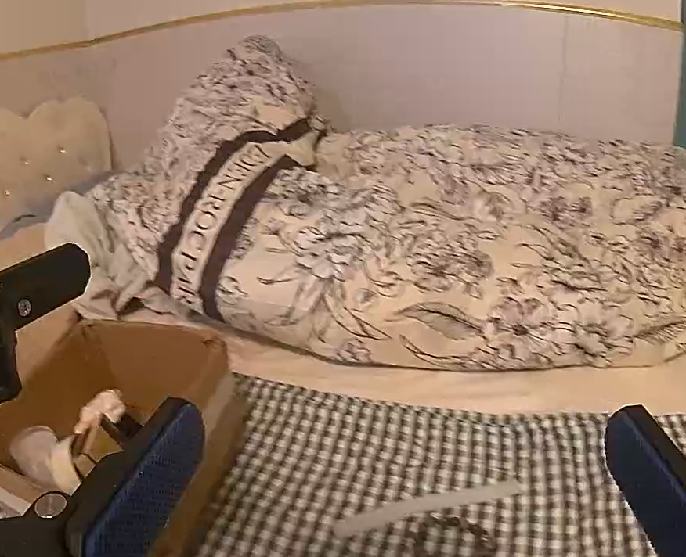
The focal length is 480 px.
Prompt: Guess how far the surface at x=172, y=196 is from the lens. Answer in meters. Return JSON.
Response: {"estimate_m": 0.796}

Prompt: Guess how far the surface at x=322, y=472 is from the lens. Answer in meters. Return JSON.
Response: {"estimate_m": 0.542}

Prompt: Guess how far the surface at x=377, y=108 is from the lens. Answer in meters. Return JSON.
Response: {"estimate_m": 1.332}

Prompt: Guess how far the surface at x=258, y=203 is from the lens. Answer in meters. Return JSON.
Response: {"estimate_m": 0.755}

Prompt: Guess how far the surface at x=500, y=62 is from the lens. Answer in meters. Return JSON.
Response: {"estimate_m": 1.156}

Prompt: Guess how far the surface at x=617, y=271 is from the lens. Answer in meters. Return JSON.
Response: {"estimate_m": 0.650}

